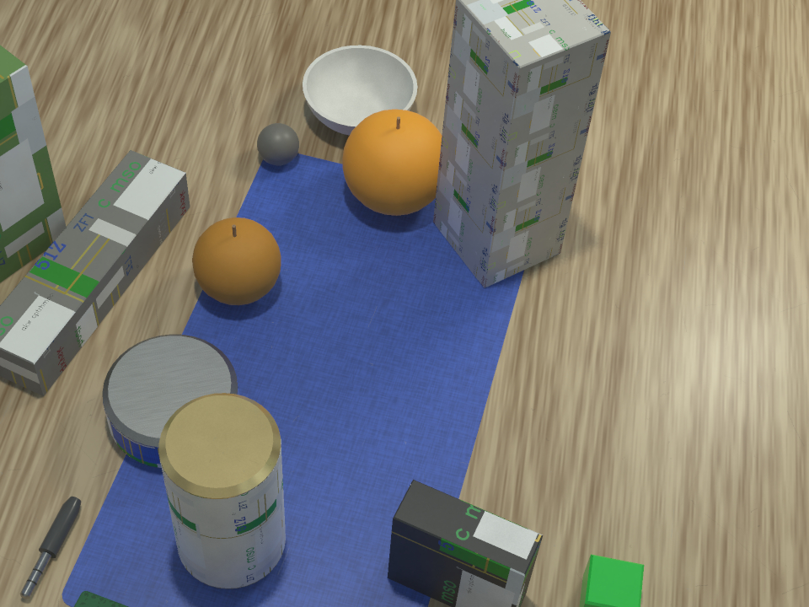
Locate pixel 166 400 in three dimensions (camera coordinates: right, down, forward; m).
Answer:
(-0.149, 0.061, 0.845)

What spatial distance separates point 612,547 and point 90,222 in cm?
41.0

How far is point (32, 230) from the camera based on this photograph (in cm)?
93.0

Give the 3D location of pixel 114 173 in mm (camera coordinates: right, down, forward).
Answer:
(-204, -92, 950)

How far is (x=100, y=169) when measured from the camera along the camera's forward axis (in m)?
1.003

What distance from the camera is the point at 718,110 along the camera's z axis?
1071 mm

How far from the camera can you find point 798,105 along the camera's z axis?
107.8 centimetres

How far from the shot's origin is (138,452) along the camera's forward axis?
842 mm

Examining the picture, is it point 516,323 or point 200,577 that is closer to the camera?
point 200,577

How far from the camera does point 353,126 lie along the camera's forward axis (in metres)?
1.000

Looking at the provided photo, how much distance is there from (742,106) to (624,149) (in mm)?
112

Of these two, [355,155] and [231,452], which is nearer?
[231,452]

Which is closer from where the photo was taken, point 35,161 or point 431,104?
point 35,161

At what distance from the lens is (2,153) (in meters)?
0.860

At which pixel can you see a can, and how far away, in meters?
(160, 389), 0.850 meters

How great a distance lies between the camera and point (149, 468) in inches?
33.71

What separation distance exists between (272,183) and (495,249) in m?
0.187

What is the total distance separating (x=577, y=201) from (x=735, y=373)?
0.179 meters
